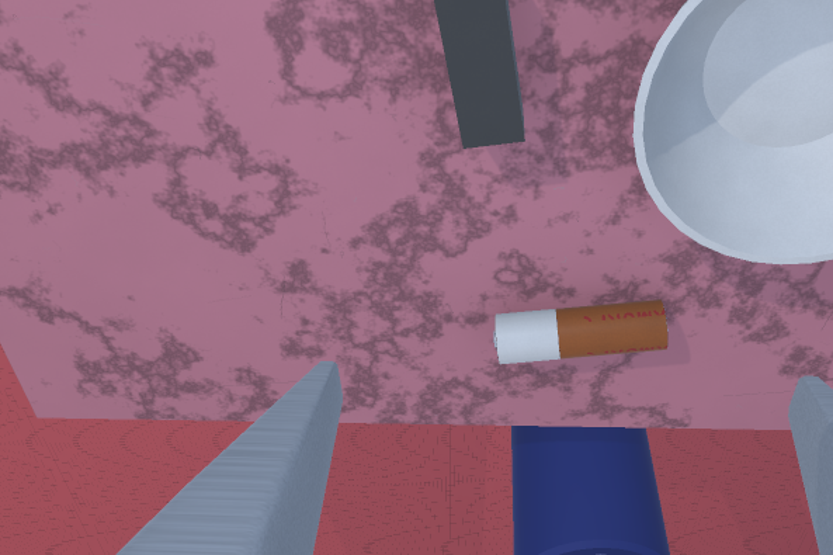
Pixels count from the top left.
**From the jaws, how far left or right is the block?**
left by 0.024 m

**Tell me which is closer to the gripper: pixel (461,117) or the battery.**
pixel (461,117)

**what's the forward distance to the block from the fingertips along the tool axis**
0.118 m

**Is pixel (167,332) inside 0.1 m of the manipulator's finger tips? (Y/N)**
N

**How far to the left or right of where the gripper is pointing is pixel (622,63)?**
right by 0.024 m

